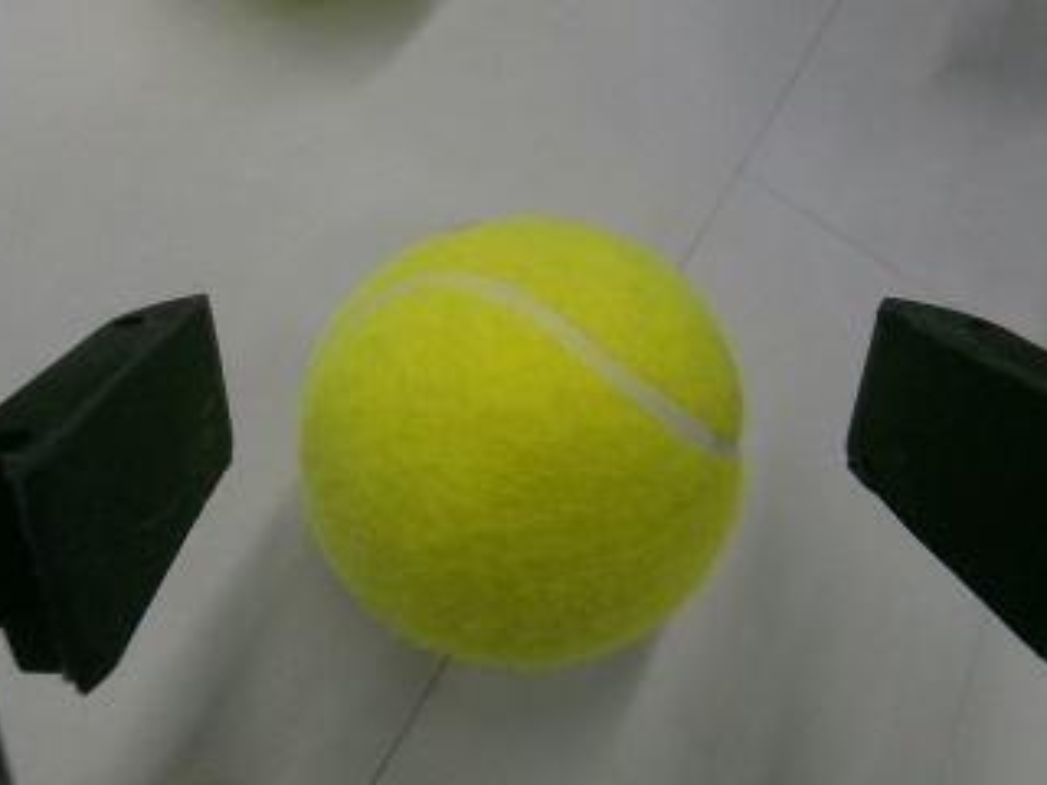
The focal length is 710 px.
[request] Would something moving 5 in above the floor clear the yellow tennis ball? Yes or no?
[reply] yes
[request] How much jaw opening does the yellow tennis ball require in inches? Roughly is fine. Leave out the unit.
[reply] 2
